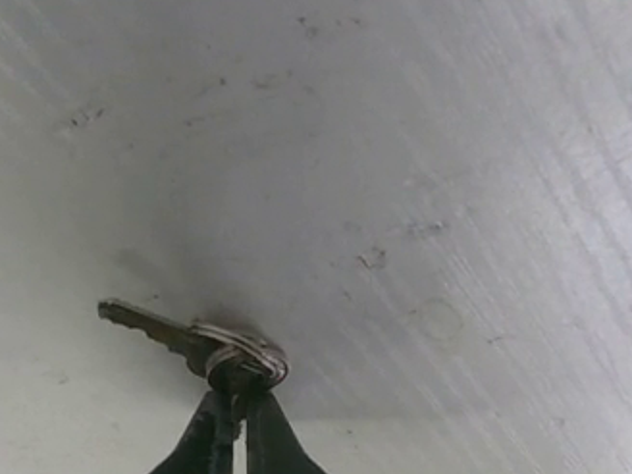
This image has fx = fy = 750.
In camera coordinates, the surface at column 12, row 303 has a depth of 5.1 in.
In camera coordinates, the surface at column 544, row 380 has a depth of 5.3 in.
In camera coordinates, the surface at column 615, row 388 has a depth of 5.3 in.
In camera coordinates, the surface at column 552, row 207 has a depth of 4.3 in.
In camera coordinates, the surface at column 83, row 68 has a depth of 3.9 in.
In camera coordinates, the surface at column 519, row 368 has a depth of 5.2 in.
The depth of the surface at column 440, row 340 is 5.1 in.
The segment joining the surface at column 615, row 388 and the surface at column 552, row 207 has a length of 1.8 in.
